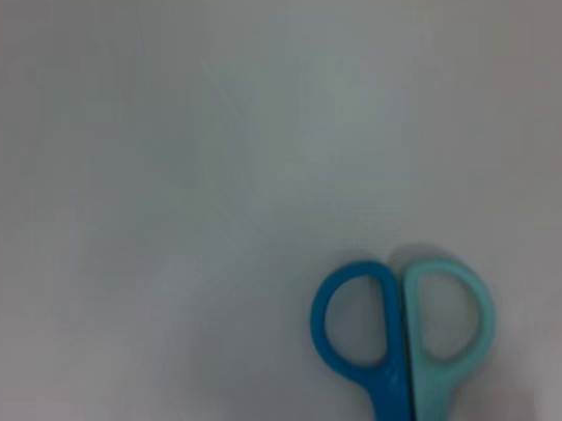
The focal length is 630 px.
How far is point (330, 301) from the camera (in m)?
0.189
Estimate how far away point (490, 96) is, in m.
0.194
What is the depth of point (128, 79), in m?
0.198
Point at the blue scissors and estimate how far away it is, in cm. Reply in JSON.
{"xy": [410, 389], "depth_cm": 18.5}
